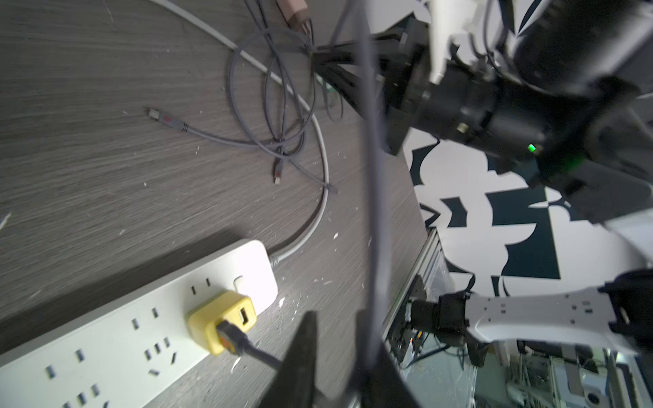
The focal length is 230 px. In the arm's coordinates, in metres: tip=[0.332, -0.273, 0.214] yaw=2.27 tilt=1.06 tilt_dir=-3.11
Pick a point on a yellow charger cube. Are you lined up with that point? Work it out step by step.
Yellow charger cube: at (232, 306)
Where the gripper would land if it went straight down: (195, 295)
Error right in the picture ≈ 0.015 m
Error up in the picture ≈ -0.006 m
Picture right, in the arm's axes = (cos(yaw), sin(yaw)) = (cos(2.27), sin(2.27)) = (-0.644, 0.765)
Picture up, in the arm's axes = (-sin(yaw), cos(yaw)) = (-0.765, -0.644)
Move = error right × picture right + error up × picture up = 0.015 × (-0.644, 0.765) + (-0.006) × (-0.765, -0.644) = (-0.005, 0.015) m
Goal = tip + move = (0.332, -0.273) + (-0.005, 0.015) = (0.327, -0.258) m
Length of the move = √((-0.005)² + 0.015²) = 0.016 m
Lined up (within 0.02 m)? 0.016 < 0.02, so yes
